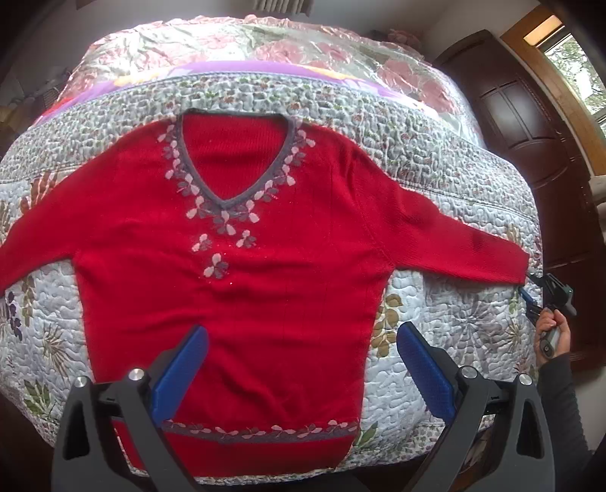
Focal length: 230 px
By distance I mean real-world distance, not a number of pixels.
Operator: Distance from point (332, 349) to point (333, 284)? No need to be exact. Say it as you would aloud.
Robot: eight centimetres
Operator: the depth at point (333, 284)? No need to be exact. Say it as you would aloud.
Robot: twenty-nine centimetres
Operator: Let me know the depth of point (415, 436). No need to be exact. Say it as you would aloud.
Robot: thirty-four centimetres
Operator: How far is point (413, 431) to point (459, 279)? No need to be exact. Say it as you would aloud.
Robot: thirty-two centimetres
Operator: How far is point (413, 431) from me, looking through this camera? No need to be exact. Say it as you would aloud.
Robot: thirty-four centimetres
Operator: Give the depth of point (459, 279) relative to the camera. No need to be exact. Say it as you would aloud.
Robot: thirty-seven centimetres
